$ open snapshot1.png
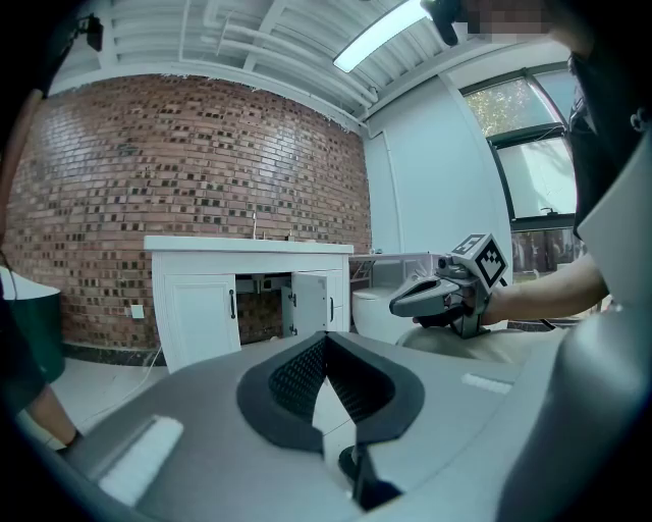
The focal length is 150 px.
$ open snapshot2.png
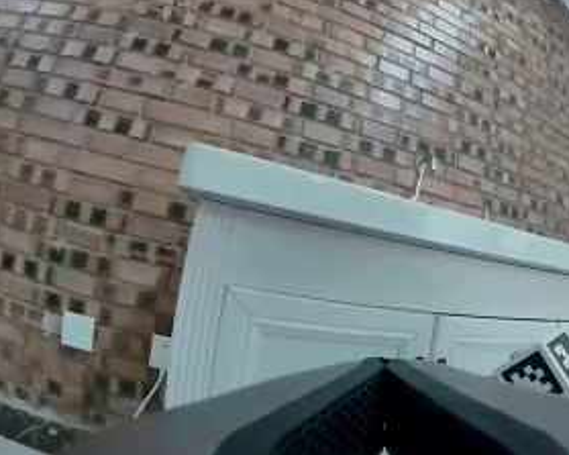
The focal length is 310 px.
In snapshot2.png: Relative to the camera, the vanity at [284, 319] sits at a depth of 37.2cm.
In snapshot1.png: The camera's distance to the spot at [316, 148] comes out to 140.4cm.
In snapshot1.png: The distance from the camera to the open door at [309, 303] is 61.7cm.
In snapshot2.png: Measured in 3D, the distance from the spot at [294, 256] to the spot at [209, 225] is 10.5cm.
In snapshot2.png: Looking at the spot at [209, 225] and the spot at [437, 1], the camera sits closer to the spot at [209, 225].
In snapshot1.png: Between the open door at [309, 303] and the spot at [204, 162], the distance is 119.6cm.
